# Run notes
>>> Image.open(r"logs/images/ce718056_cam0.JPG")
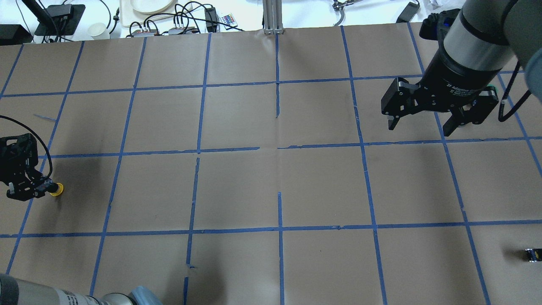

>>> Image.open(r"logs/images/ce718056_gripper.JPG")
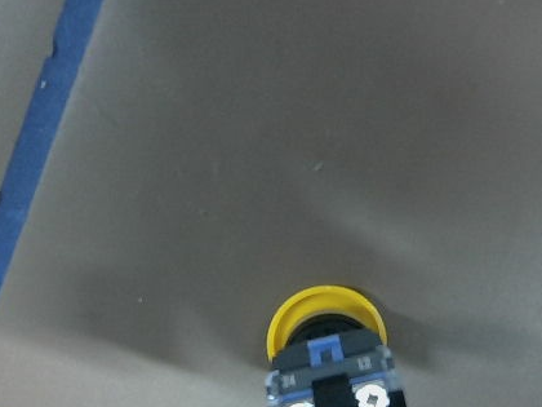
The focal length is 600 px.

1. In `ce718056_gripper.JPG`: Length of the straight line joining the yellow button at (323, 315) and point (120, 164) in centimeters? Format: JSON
{"result_cm": 7.8}
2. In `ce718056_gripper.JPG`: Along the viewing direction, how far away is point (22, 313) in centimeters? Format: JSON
{"result_cm": 19.5}
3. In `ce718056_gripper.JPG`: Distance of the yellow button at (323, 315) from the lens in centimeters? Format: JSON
{"result_cm": 18.4}
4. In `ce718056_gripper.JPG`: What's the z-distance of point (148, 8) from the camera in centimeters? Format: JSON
{"result_cm": 18.2}
